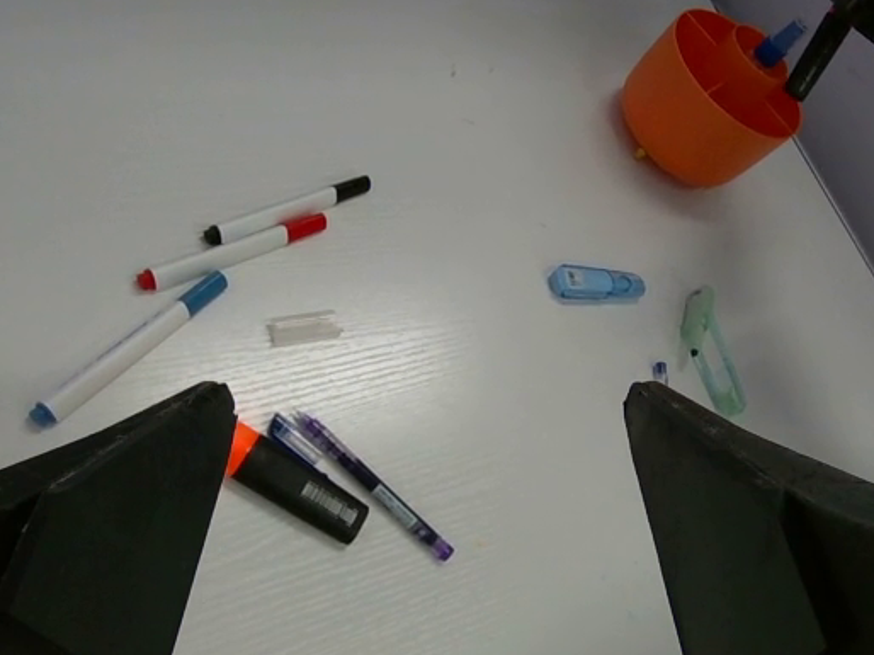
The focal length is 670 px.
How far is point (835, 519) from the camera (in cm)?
7.0
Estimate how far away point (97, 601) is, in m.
0.095
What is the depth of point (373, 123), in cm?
49.6
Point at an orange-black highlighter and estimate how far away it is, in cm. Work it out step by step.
Position in the image: (266, 465)
Edge pixels: (281, 506), (307, 462)
Size in pixels = √((307 - 281)² + (506 - 462)²) = 51 px
Physical size ≈ 2.6 cm
Distance = focal length × physical size / size in pixels = 670 × 2.6 / 51 = 34.2 cm
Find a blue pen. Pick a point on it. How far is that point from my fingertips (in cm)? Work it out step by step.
Where the fingertips would meet: pixel (427, 393), depth ≈ 14.9 cm
Blue pen: pixel (318, 434), depth ≈ 37.6 cm
Ahead = object depth - fingertip depth = 37.6 - 14.9 = 22.7 cm
Right of the fingertips ≈ -7.0 cm
Down from the fingertips ≈ 4.8 cm
Straight-line distance = √(ahead² + right² + down²) = √(22.7² + (-7.0)² + 4.8²) = 24.2 cm
